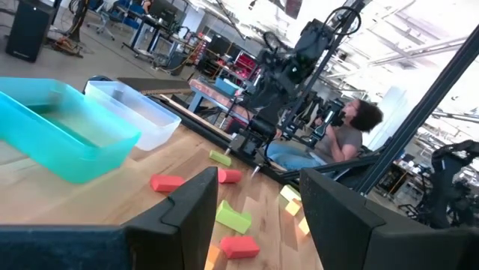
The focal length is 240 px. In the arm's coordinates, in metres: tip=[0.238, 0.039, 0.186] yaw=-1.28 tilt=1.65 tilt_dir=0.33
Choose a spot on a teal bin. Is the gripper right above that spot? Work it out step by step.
Teal bin: pixel (95, 137)
Going straight down, the gripper lands: below the picture
Gap right in the picture ≈ -0.205 m
Gap up in the picture ≈ 0.318 m
Picture right, in the arm's axes = (cos(yaw), sin(yaw)) = (cos(-1.28), sin(-1.28)) = (0.287, -0.958)
Picture up, in the arm's axes = (-sin(yaw), cos(yaw)) = (0.958, 0.287)
Move = gap right · picture right + gap up · picture up = -0.205 · (0.287, -0.958) + 0.318 · (0.958, 0.287) = (0.246, 0.288) m
Target = tip + move = (0.238, 0.039) + (0.246, 0.288) = (0.484, 0.327) m
Length of the move = √(0.246² + 0.288²) = 0.379 m
Lined up (within 0.02 m)? 0.379 ≥ 0.02, so no
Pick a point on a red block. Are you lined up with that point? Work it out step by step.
Red block: pixel (240, 247)
Going straight down, the gripper lands: below the picture
Gap right in the picture ≈ 0.096 m
Gap up in the picture ≈ 0.217 m
Picture right, in the arm's axes = (cos(yaw), sin(yaw)) = (cos(-1.28), sin(-1.28)) = (0.287, -0.958)
Picture up, in the arm's axes = (-sin(yaw), cos(yaw)) = (0.958, 0.287)
Move = gap right · picture right + gap up · picture up = 0.096 · (0.287, -0.958) + 0.217 · (0.958, 0.287) = (0.235, -0.030) m
Target = tip + move = (0.238, 0.039) + (0.235, -0.030) = (0.473, 0.009) m
Length of the move = √(0.235² + (-0.030)²) = 0.237 m
Lined up (within 0.02 m)? 0.237 ≥ 0.02, so no
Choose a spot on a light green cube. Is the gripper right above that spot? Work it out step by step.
Light green cube: pixel (233, 220)
Going straight down, the gripper lands: below the picture
Gap right in the picture ≈ 0.080 m
Gap up in the picture ≈ 0.272 m
Picture right, in the arm's axes = (cos(yaw), sin(yaw)) = (cos(-1.28), sin(-1.28)) = (0.287, -0.958)
Picture up, in the arm's axes = (-sin(yaw), cos(yaw)) = (0.958, 0.287)
Move = gap right · picture right + gap up · picture up = 0.080 · (0.287, -0.958) + 0.272 · (0.958, 0.287) = (0.284, 0.001) m
Target = tip + move = (0.238, 0.039) + (0.284, 0.001) = (0.522, 0.040) m
Length of the move = √(0.284² + 0.001²) = 0.284 m
Lined up (within 0.02 m)? 0.284 ≥ 0.02, so no
